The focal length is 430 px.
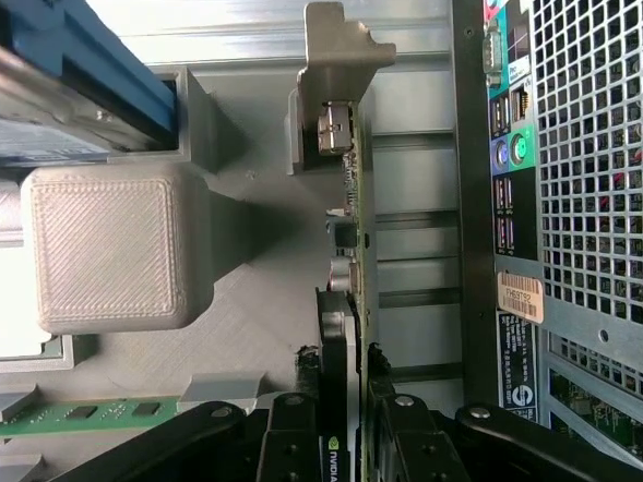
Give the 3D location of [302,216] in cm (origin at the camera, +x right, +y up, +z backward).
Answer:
(-0.9, 1.2, -21.3)

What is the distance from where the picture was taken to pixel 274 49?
8.39 inches

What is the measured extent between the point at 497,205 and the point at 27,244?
18.3cm

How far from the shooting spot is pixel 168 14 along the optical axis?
21.1 cm

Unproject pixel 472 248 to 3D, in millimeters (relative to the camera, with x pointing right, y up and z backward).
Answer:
(72, -3, -205)

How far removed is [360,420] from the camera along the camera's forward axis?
5.22 inches

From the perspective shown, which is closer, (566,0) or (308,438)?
(308,438)

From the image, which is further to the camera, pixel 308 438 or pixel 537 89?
pixel 537 89

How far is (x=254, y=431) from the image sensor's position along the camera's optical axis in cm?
10.0

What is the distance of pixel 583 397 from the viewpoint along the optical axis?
176 mm

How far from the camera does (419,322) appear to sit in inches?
8.72

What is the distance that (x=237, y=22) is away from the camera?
8.34 inches

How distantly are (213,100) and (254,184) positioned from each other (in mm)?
46

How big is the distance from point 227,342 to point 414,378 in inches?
3.82

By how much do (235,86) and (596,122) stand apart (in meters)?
0.155

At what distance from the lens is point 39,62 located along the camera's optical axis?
0.282 ft

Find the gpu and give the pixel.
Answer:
(350,206)

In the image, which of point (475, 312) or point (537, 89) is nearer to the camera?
point (537, 89)
